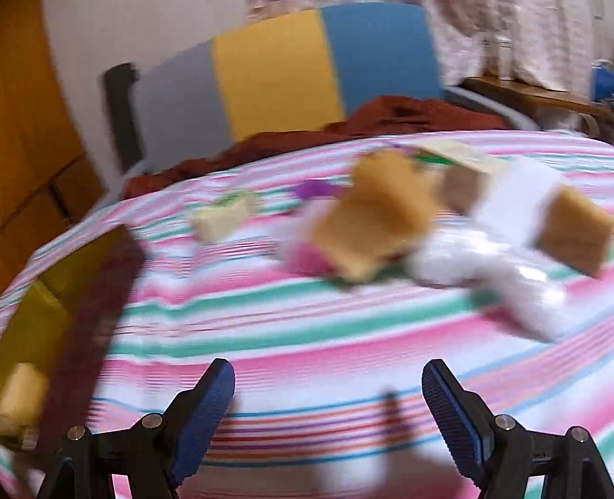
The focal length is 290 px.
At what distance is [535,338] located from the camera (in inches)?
5.46

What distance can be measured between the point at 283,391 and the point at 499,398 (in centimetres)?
12.8

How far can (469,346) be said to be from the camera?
0.151 metres

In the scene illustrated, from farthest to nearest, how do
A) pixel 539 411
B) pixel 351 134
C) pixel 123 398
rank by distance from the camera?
pixel 351 134 > pixel 123 398 > pixel 539 411

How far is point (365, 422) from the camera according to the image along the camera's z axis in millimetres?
133

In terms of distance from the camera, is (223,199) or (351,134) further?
(351,134)

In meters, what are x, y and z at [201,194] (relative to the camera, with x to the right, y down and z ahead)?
(-0.160, -0.086, 0.416)

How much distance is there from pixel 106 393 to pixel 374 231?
24.6 centimetres

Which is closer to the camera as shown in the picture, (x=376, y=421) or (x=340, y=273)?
(x=376, y=421)

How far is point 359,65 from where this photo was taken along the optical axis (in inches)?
32.16

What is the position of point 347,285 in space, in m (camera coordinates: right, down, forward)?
(0.030, 0.027, 0.215)

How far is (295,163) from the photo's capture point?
431 mm

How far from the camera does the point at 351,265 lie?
0.643 ft

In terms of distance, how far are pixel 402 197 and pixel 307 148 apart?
1.188 feet

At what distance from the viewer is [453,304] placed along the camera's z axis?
0.179 m

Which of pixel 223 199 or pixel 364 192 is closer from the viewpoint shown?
pixel 364 192

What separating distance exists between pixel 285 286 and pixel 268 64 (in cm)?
88.7

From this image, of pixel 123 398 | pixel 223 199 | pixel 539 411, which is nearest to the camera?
pixel 539 411

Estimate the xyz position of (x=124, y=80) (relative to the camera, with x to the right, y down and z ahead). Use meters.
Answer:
(-0.776, -0.735, 0.893)

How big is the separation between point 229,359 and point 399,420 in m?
0.118

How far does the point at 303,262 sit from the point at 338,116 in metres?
0.821

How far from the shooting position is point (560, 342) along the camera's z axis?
0.425ft

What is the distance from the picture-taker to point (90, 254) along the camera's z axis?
306 mm
